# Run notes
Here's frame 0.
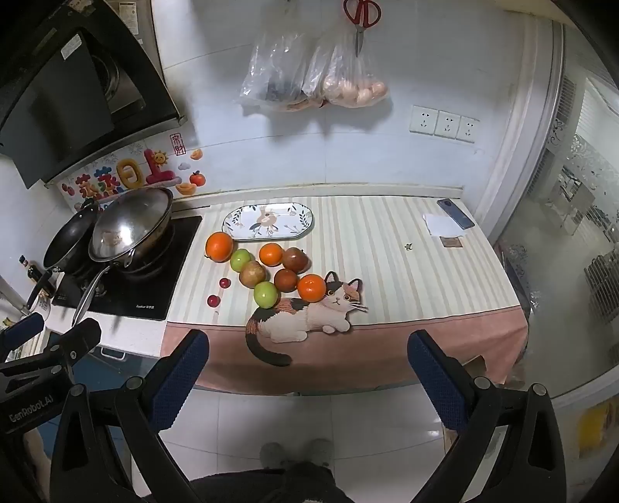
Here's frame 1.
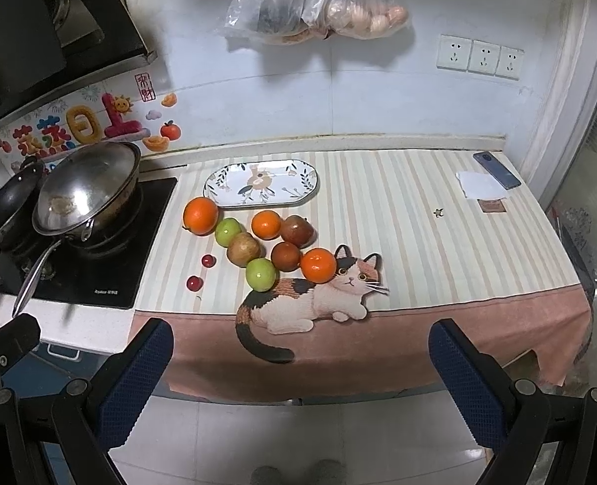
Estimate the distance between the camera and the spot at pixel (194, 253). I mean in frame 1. 64.2 centimeters.
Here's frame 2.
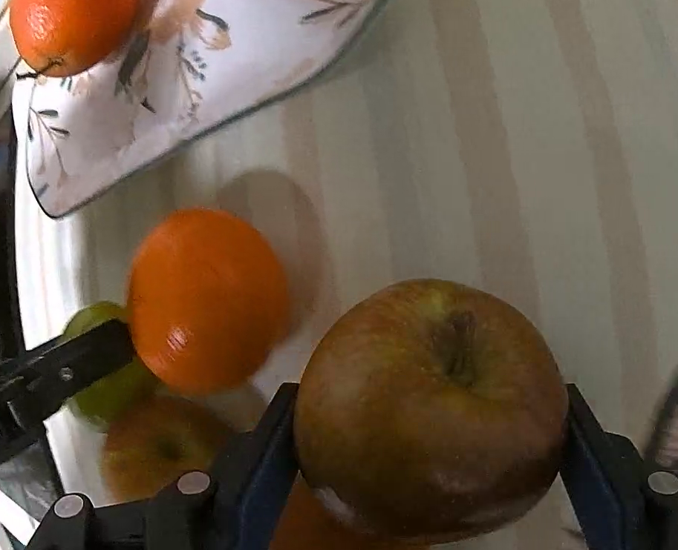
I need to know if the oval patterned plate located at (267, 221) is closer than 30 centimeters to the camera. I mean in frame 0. No.
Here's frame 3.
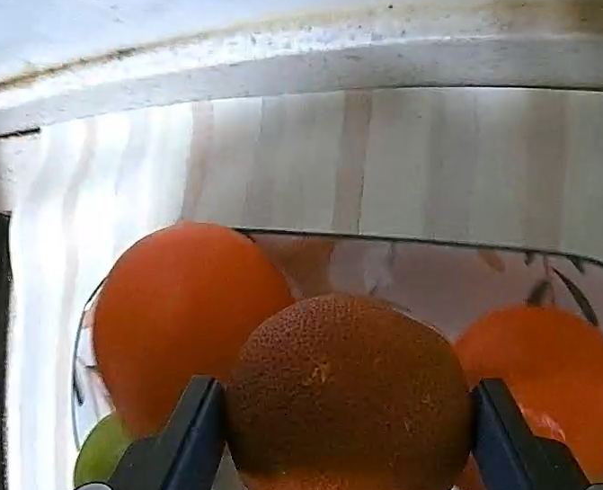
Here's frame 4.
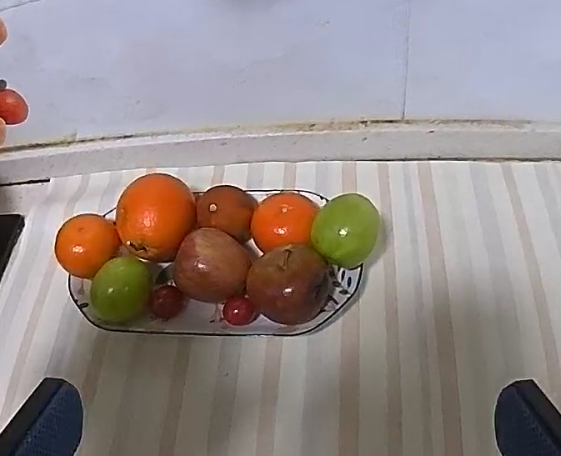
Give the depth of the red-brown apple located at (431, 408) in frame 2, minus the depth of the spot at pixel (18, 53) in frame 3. -16.7 centimeters.
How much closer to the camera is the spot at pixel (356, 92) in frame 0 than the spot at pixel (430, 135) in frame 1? 31.6 centimeters.
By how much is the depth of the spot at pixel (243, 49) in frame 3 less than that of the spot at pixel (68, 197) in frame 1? 30.1 centimeters.
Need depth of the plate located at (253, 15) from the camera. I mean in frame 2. 16.8 centimeters.
